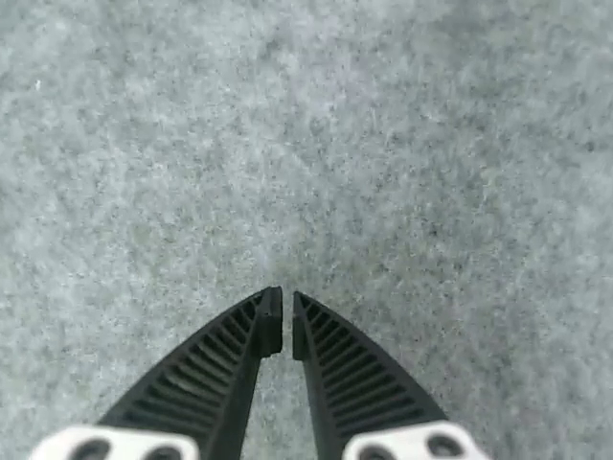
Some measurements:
Is the distance from the camera to the surface at column 350, row 348 smaller than the distance from the camera to the surface at column 306, row 147?
Options: Yes | No
Yes
Depth of the surface at column 56, row 348 from the viewer?
Options: 5.1cm | 8.4cm | 13.9cm
13.9cm
What is the depth value of the surface at column 442, row 184?
Options: 14.0cm | 2.4cm | 7.8cm | 4.4cm
14.0cm
For this image, determine the depth of the surface at column 576, row 382.
Options: 25.0cm | 13.1cm
13.1cm
